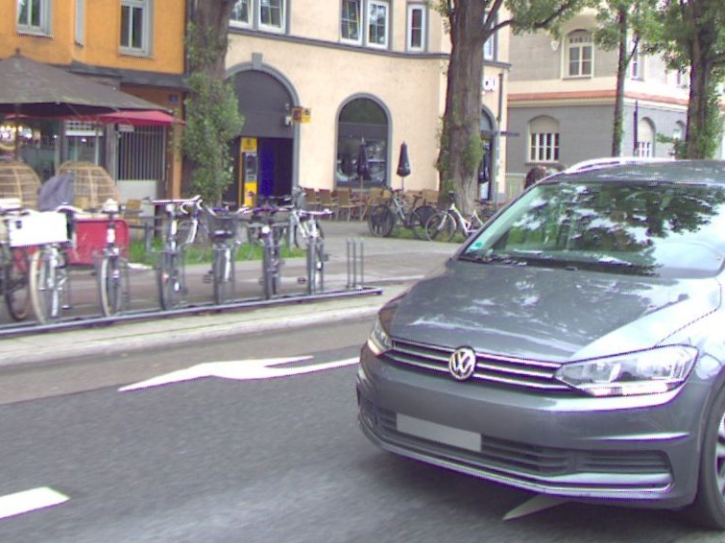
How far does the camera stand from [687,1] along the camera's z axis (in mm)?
30481

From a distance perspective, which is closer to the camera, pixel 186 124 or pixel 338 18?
pixel 186 124

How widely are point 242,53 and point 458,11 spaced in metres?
6.97

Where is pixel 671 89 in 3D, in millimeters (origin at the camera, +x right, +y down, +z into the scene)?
(14130, -8221, 46823)

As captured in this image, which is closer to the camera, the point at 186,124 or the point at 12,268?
the point at 12,268

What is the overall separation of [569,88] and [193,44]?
103 feet

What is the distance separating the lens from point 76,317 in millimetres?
8734

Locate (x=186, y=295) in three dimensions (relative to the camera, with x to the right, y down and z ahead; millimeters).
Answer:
(-1820, 247, 9763)

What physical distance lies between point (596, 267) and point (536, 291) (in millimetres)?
408

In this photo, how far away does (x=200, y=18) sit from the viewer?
15912mm

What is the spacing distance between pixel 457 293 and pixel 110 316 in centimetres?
468

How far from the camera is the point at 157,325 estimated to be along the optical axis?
8.72 meters

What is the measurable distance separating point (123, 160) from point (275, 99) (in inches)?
216

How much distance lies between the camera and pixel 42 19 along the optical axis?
65.5 feet

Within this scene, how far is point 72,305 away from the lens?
965 centimetres

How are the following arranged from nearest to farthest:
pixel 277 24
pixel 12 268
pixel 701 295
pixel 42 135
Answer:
pixel 701 295, pixel 12 268, pixel 42 135, pixel 277 24

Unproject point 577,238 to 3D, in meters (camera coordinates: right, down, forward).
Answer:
(1.42, -0.23, 6.77)

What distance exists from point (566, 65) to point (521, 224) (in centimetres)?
4148

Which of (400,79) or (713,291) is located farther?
(400,79)

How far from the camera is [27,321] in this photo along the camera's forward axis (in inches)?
328

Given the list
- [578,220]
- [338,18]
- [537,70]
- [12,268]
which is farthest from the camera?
[537,70]

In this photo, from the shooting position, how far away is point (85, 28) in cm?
2211

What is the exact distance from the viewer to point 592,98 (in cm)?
4406
